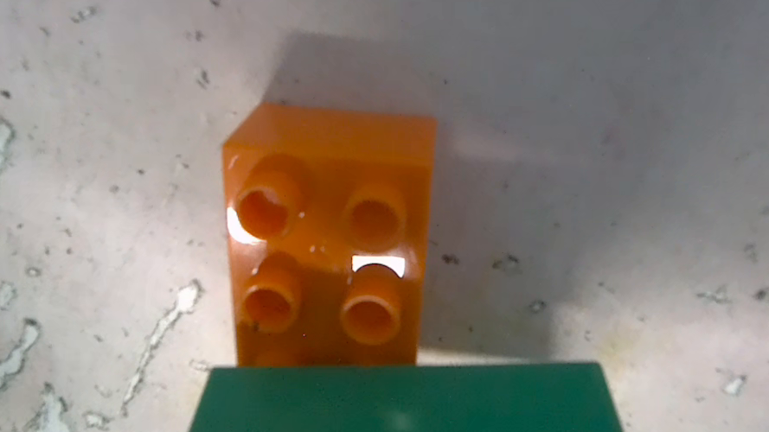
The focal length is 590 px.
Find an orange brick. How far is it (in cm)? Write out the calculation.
Location: (323, 174)
Endpoints: (228, 232), (427, 245)
Size in pixels = sqrt((427 - 228)**2 + (245 - 232)**2) = 199 px
Real size ~ 3.0 cm
Depth = focal length * real size / size in pixels = 590 * 3.0 / 199 = 8.9 cm
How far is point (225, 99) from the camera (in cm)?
10.9
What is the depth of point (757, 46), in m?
0.096
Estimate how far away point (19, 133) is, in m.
0.116
